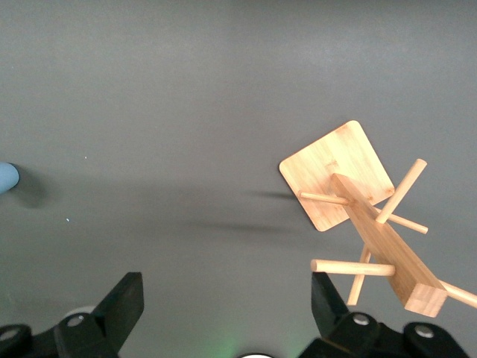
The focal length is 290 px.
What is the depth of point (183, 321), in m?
0.657
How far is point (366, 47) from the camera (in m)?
0.479
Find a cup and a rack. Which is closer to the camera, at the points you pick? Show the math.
Cup: at (6, 178), depth ≈ 57.6 cm
Rack: at (358, 198), depth ≈ 39.1 cm
Depths: 39.1 < 57.6
Closer: rack
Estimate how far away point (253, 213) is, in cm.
57.3
